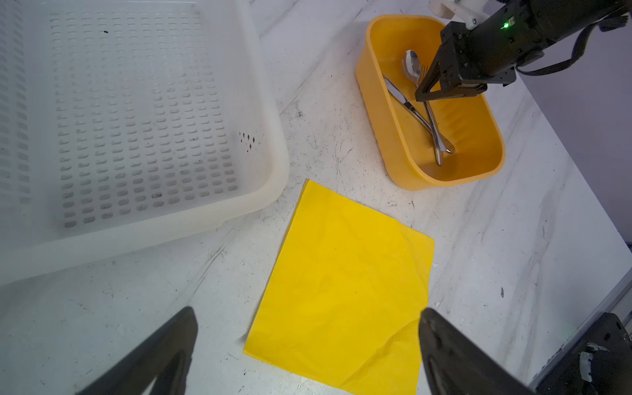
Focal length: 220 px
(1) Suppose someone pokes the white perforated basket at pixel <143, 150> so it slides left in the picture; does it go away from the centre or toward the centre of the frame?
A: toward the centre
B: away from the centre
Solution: B
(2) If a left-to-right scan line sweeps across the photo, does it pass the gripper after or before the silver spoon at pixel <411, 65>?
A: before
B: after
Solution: A
